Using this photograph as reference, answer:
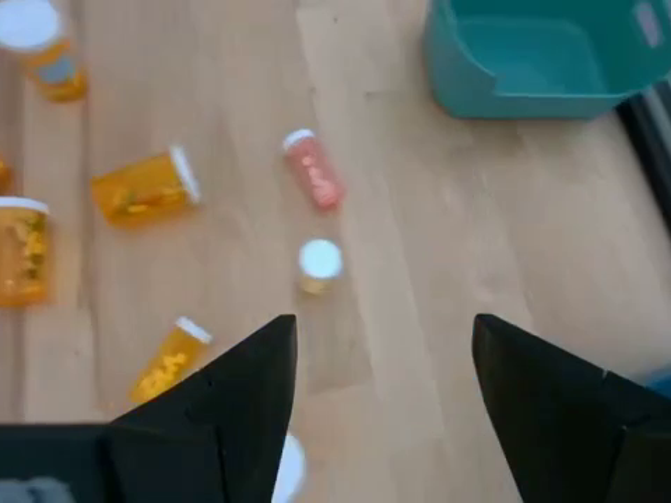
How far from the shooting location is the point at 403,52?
432mm

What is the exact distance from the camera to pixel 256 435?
0.241 ft

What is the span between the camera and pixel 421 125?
0.409 metres

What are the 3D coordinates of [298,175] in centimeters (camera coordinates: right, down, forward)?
(-3.1, -6.3, 37.7)

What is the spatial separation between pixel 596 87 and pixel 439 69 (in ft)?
0.584

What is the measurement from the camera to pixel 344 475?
0.310m

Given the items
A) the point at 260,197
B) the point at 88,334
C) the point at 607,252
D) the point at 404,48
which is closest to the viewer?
the point at 88,334

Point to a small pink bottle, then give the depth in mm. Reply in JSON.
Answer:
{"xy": [311, 166], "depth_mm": 377}

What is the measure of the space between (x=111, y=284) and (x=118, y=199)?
0.062 metres

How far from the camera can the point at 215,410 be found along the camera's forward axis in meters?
0.062

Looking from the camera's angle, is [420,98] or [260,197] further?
[420,98]

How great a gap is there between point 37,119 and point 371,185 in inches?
10.80

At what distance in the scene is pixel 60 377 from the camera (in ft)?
1.005

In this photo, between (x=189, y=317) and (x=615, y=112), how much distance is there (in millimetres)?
442

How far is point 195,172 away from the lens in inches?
14.40

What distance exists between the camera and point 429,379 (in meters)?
0.338

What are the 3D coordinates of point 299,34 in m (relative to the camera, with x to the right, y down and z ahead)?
(-0.033, -0.203, 0.422)

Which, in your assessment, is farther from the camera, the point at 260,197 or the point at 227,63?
the point at 227,63
